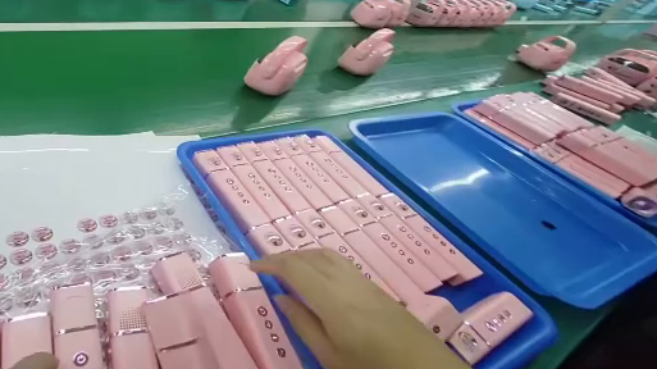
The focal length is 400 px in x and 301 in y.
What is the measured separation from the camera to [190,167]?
0.424m

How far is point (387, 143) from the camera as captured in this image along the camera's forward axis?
0.753 metres

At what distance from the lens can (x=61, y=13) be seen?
78.7 centimetres

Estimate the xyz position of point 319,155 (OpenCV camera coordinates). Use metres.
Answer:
(-0.010, -0.047, 0.554)

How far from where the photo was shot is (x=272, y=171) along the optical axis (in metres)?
0.484

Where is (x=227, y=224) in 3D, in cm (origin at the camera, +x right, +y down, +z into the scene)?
(-9.3, 5.4, 40.9)

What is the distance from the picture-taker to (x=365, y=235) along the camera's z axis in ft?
1.606

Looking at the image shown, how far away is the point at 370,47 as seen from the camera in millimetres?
820

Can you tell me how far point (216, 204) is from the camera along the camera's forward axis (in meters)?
0.412

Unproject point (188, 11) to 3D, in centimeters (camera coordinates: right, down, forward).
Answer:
(-37.0, -66.2, 103.4)

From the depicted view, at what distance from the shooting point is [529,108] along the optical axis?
912 millimetres

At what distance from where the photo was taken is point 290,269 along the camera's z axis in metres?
0.298
